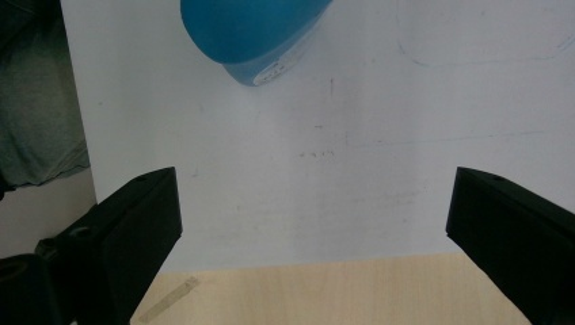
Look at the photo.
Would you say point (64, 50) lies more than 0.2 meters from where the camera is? Yep
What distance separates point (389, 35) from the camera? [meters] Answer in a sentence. Point (389, 35) is at a depth of 0.272 meters.
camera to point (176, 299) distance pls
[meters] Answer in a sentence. The z-distance from the camera to point (176, 299) is 0.321 meters.
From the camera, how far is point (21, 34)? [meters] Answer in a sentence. Seen from the camera, point (21, 34) lies at a depth of 0.374 meters.
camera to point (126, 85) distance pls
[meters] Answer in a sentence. Point (126, 85) appears at a camera distance of 0.271 meters.
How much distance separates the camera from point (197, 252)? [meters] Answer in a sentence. The distance between the lens and point (197, 252) is 0.302 meters.
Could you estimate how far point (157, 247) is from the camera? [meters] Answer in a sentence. Point (157, 247) appears at a camera distance of 0.082 meters.
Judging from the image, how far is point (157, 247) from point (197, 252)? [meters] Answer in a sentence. The segment joining point (157, 247) and point (197, 252) has a length of 0.238 meters.
